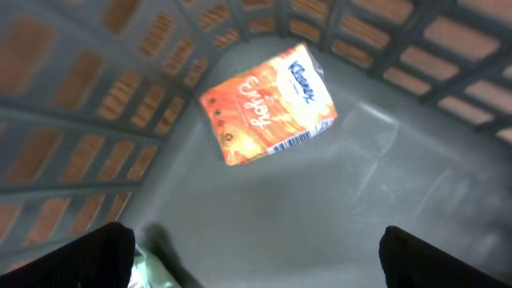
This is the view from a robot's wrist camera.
The sideways and vertical offset from the gripper's axis to the packet @ (269, 108) is 0.3 inches right and 0.8 inches up.
The approach-axis offset between the TCP and the packet @ (269, 108) is 3.3 inches.
